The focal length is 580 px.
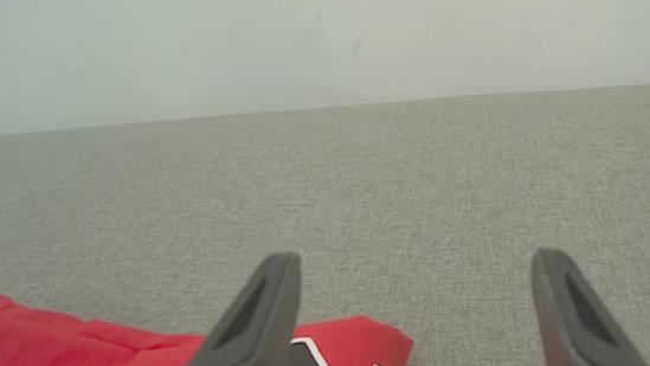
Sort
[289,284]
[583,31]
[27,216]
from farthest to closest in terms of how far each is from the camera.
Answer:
[583,31]
[27,216]
[289,284]

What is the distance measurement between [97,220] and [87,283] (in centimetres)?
6.6

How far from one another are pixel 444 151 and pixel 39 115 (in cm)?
56.9

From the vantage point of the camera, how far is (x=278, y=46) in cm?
66.9

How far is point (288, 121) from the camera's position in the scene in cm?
50.5

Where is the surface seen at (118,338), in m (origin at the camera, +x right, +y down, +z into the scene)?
(-0.095, 0.073, 0.284)

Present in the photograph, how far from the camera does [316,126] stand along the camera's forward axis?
0.48 metres

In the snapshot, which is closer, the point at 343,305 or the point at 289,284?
the point at 289,284

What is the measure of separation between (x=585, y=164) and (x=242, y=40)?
433 mm

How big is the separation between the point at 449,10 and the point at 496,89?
98mm

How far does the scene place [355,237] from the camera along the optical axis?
0.33 metres

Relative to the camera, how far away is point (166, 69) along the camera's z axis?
71.2cm

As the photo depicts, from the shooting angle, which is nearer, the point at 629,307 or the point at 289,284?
the point at 289,284

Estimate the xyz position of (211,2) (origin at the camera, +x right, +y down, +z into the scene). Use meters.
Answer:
(-0.114, -0.185, 0.663)

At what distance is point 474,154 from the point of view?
0.39 metres

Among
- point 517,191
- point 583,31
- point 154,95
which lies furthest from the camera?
point 154,95

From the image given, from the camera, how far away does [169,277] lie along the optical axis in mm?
332

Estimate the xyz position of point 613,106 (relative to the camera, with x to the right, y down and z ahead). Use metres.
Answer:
(0.215, -0.060, 0.416)

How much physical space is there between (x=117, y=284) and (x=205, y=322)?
6.8 centimetres

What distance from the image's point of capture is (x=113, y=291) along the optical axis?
33.2 centimetres

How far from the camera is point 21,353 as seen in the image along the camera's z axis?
0.889 feet

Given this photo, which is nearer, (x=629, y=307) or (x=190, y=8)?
(x=629, y=307)

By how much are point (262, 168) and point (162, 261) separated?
104mm
